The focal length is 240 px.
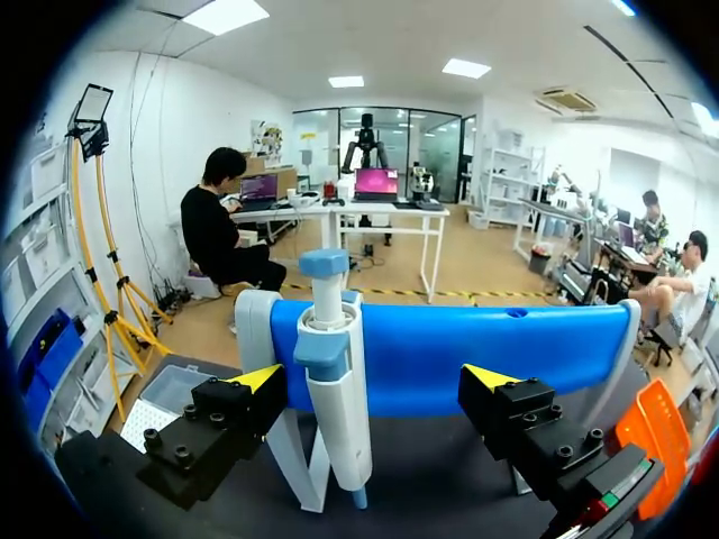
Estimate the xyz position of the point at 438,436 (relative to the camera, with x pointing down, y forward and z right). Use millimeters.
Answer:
(226, 286, 98)

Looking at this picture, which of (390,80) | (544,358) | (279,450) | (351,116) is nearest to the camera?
(544,358)

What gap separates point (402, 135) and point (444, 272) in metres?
3.945

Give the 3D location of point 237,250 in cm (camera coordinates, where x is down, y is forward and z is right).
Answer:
(-18.1, 125.8, -79.8)

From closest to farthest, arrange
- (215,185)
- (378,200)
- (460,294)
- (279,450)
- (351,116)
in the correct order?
(279,450)
(215,185)
(378,200)
(460,294)
(351,116)

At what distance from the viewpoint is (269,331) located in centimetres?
11.0

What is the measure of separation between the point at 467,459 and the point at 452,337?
27.8 centimetres

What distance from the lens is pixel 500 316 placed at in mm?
114

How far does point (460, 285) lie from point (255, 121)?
3942mm

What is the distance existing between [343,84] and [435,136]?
241.0cm

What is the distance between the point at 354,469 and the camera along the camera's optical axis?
102 millimetres

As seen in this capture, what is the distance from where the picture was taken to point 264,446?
0.845 feet

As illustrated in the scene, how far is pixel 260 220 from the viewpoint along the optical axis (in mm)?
1512

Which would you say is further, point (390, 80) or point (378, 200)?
point (390, 80)

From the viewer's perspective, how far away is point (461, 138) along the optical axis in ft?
14.799

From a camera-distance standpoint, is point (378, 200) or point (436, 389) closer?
point (436, 389)

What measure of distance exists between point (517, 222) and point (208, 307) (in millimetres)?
4819

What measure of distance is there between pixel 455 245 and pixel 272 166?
11.760 ft

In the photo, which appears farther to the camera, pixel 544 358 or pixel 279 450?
pixel 279 450

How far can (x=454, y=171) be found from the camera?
496.5 cm

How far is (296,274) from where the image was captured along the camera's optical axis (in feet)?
7.365

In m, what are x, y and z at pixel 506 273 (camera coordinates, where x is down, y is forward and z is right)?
(-0.087, 2.338, 1.484)

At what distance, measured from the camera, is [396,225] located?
3.528 metres
